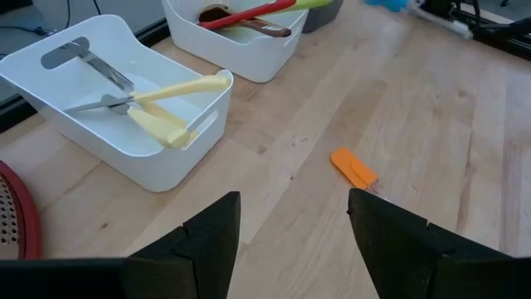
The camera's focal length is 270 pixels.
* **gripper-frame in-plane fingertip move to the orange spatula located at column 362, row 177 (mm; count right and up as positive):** (+101, -81)
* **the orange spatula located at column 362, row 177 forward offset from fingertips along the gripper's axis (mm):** 192
